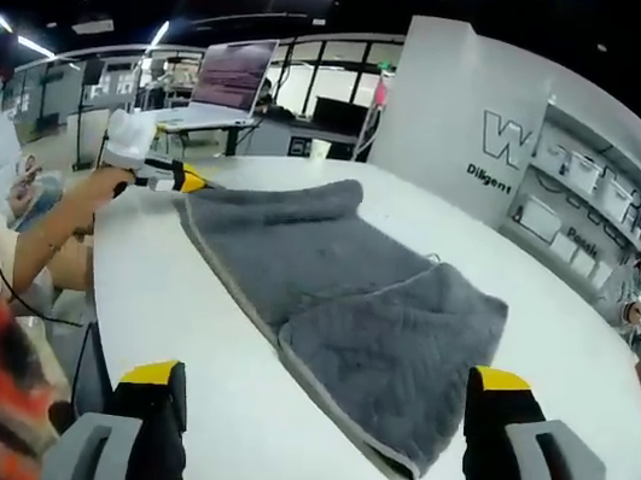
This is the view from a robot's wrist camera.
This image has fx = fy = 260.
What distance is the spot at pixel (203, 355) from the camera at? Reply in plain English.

I'd say 18.9 cm.

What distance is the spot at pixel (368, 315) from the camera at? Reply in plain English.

I'd say 27.6 cm.

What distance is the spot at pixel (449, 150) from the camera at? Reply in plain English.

I'd say 238.2 cm.

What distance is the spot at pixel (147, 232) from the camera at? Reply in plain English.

I'd say 31.2 cm.

